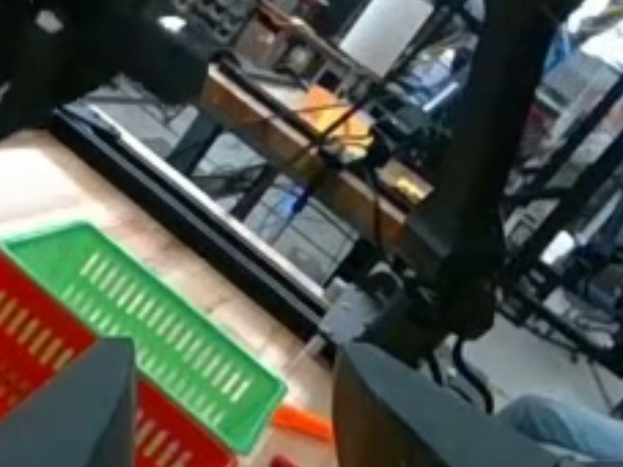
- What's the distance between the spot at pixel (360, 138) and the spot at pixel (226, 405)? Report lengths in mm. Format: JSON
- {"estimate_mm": 1692}
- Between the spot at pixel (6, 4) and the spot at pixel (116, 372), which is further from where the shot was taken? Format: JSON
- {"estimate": "spot at pixel (6, 4)"}
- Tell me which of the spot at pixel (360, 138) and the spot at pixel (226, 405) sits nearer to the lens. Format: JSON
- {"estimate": "spot at pixel (226, 405)"}
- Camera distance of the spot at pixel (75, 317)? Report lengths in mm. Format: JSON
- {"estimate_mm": 390}
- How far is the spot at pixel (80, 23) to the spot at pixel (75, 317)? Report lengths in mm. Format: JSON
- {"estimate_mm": 156}
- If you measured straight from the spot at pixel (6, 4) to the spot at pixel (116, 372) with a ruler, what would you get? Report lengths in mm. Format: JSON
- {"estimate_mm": 425}
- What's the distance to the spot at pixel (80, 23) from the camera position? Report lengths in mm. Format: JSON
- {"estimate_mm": 445}
